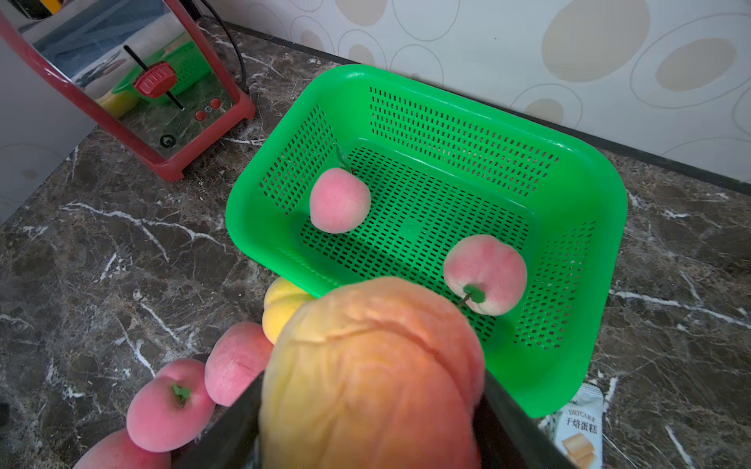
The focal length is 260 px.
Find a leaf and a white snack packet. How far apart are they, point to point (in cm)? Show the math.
Leaf: pixel (473, 290), depth ≈ 25.9 cm
White snack packet: pixel (577, 421), depth ≈ 26.6 cm
Offset across the image ≈ 16.6 cm
Depth offset = 26.6 - 25.9 = 0.7 cm
Total distance = √(offset across the image² + depth offset²) = √(16.6² + 0.7²) = 16.6 cm
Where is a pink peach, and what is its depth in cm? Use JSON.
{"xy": [483, 264], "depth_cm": 26.2}
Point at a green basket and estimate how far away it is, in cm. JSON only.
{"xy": [462, 170], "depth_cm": 36.8}
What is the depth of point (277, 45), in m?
0.516
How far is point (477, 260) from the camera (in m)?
0.265
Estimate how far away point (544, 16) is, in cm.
33.3
